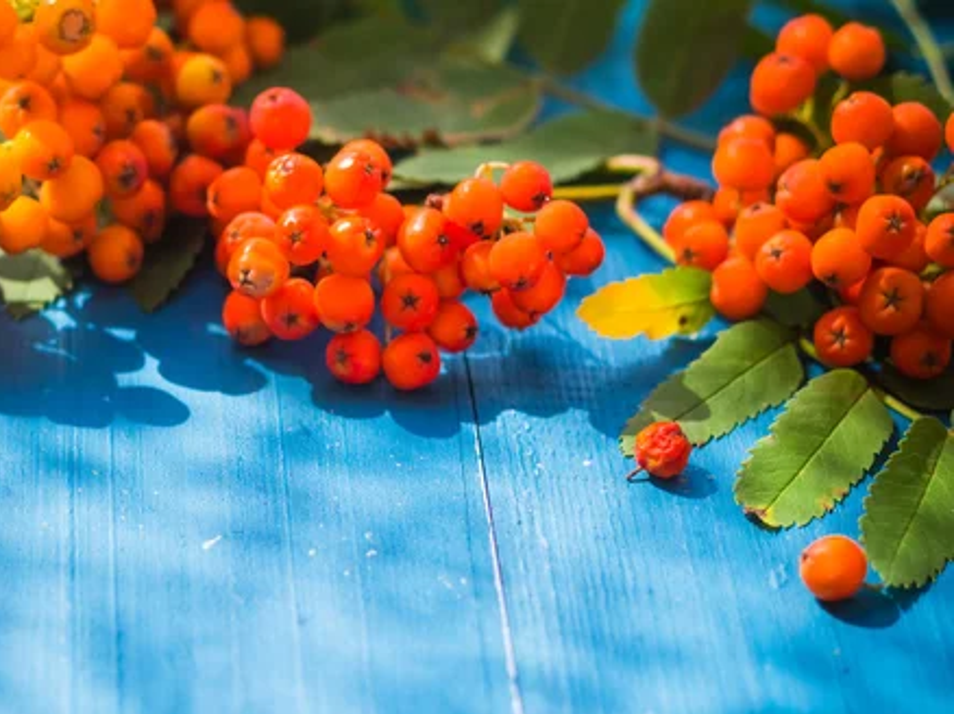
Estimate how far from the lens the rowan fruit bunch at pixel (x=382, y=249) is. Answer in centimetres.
32.9 centimetres

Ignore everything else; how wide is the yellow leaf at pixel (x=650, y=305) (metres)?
0.011 metres

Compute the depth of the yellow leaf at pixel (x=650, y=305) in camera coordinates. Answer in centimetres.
34.4 centimetres

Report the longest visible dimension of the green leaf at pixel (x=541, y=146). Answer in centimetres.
4.8 centimetres

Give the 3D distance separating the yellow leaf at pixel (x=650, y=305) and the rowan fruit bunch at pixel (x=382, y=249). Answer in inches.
1.9 inches

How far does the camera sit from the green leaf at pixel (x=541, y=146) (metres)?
0.378 metres

